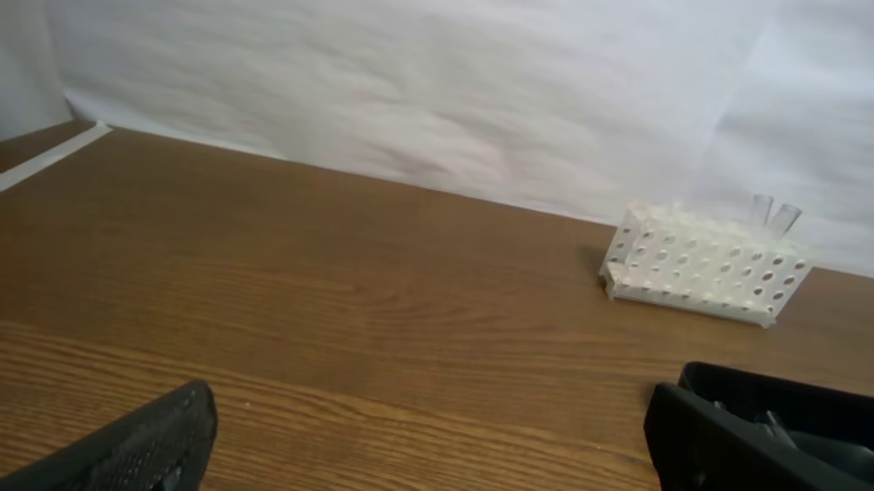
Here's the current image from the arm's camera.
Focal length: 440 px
With respect to the gripper tips, the lateral displacement of the tray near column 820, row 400 is 28.7 centimeters right.
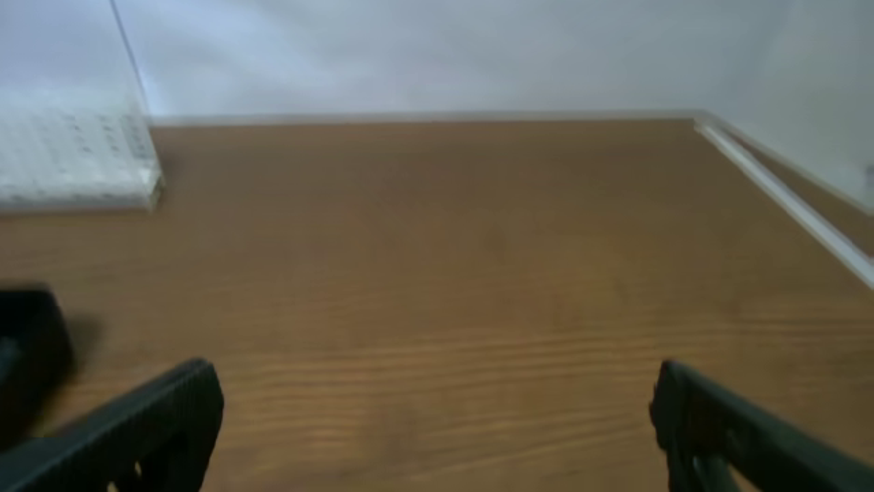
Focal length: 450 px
With respect to the gripper tips, the lateral displacement of the rack near column 75, row 156 is 31.1 centimeters left.
